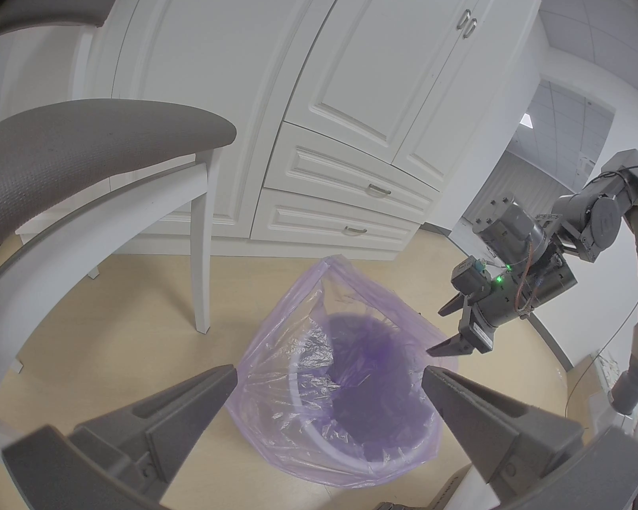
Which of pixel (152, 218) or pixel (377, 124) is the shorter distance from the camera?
Pixel (152, 218)
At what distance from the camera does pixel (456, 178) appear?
66.8 inches
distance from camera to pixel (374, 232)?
34.1 inches
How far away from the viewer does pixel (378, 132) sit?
22.3 inches
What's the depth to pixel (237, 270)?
25.1 inches
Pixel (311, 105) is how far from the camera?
17.8 inches
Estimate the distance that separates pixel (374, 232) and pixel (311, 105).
22.1 inches
